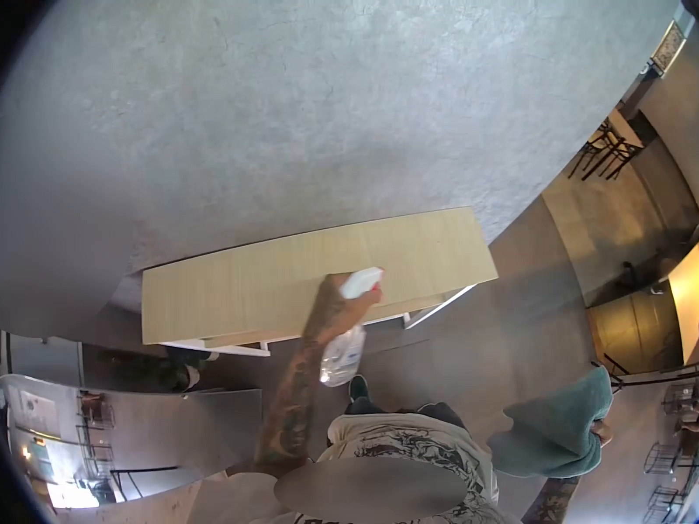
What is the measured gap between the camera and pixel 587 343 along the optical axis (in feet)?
4.302

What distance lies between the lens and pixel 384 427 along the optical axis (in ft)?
1.398

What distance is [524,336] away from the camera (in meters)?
1.447

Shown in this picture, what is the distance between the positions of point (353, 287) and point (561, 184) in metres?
2.638

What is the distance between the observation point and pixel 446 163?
458 millimetres

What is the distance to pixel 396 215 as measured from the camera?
59.6 centimetres

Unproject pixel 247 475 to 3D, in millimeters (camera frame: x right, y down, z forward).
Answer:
(-156, 304, 272)

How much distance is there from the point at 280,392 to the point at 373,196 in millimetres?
392

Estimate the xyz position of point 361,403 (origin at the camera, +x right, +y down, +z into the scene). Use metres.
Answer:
(0.031, 0.483, 0.827)

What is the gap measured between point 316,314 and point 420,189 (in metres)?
0.331

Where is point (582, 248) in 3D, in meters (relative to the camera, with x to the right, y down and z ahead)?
(1.871, -0.114, 1.555)

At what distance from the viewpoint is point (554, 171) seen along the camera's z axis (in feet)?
1.646

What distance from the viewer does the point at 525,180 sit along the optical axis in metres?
0.529

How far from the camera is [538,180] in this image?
0.531 meters

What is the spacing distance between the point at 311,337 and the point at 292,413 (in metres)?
0.124

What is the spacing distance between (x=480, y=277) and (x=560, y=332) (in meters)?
1.464

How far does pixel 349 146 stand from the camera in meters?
0.378

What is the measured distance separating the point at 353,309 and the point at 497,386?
1.752 m
